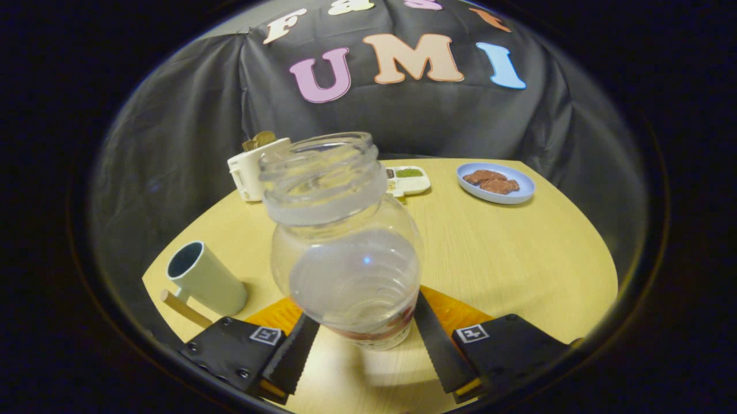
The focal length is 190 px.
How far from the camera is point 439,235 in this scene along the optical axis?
27.2cm

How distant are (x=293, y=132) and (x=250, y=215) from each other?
1.980 feet

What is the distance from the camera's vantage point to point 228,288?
0.17 meters

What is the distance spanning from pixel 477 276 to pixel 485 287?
2.1cm

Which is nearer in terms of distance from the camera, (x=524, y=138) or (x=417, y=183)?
(x=417, y=183)

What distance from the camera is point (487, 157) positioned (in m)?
0.62

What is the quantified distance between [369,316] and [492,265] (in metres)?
0.20

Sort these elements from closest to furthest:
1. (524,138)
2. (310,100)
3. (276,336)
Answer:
(276,336) → (524,138) → (310,100)

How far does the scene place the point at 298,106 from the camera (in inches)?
27.69

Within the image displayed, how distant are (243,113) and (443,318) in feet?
4.11

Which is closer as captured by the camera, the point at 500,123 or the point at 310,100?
the point at 500,123

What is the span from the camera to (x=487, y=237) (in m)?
0.25

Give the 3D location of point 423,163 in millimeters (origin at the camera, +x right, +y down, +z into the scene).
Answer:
(157, -182, 556)

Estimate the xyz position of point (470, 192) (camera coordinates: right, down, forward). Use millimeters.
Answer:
(207, -54, 363)

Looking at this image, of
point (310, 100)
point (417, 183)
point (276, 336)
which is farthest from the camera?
point (310, 100)

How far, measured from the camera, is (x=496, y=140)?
1.837 feet

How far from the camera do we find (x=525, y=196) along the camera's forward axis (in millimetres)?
280

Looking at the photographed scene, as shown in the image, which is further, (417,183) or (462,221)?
(417,183)

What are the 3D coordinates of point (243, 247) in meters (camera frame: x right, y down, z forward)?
(-0.253, 0.074, 0.302)

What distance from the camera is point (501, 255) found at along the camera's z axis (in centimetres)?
21.0

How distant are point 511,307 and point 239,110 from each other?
1.33 metres

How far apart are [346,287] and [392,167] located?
48.0 centimetres

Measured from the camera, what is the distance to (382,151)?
0.75 metres
